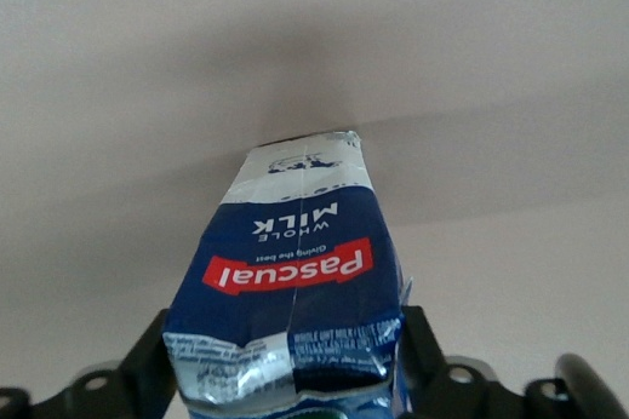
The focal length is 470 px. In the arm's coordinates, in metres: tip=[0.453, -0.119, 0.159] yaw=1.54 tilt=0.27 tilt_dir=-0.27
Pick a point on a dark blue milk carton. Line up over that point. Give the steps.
Dark blue milk carton: at (284, 325)
Going straight down, the gripper lands at: (292, 322)
Error right in the image ≈ 0.001 m
Error up in the image ≈ 0.012 m
Image right, in the arm's axes = (cos(yaw), sin(yaw)) = (cos(1.54), sin(1.54)) = (0.031, 1.000)
Image up, in the arm's axes = (-sin(yaw), cos(yaw)) = (-1.000, 0.031)
Move = error right × image right + error up × image up = 0.001 × (0.031, 1.000) + 0.012 × (-1.000, 0.031) = (-0.012, 0.001) m
New position = tip + move = (0.453, -0.119) + (-0.012, 0.001) = (0.441, -0.118) m
Distance to move = √((-0.012)² + 0.001²) = 0.012 m
Lined up before moving (within 0.02 m)? 0.012 < 0.02, so yes
